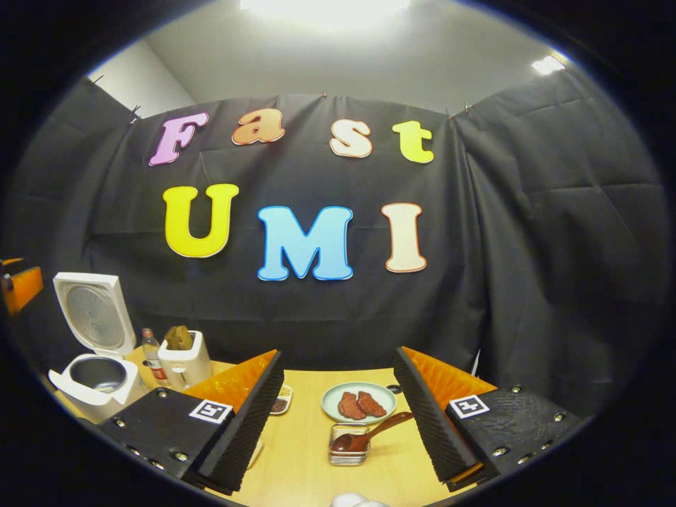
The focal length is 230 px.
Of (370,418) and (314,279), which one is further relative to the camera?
(314,279)

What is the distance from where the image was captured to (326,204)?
0.834m

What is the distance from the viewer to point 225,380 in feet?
0.293

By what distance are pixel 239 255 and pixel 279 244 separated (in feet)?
0.505

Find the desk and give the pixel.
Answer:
[298,451]

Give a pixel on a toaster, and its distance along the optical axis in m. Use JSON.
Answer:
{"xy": [186, 362], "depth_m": 0.412}

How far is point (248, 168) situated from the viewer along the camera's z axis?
2.604 ft

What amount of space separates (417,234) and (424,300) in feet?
0.979

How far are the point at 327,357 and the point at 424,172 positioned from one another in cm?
97.6

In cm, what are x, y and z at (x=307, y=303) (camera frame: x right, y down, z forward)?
(-10.9, 20.1, 79.0)

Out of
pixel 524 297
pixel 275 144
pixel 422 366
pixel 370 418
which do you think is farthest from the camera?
pixel 275 144

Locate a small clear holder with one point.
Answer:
[348, 451]

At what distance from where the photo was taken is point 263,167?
0.806 m

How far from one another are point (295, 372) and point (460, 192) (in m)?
1.071

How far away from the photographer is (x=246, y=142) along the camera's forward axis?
801mm

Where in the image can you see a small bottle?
[150,350]

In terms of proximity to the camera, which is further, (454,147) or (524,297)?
(454,147)

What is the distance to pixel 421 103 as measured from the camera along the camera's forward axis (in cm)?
108.1

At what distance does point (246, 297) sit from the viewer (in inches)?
30.04

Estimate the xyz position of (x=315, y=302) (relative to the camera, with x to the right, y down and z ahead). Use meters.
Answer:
(-0.082, 0.199, 0.793)

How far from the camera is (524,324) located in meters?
0.590
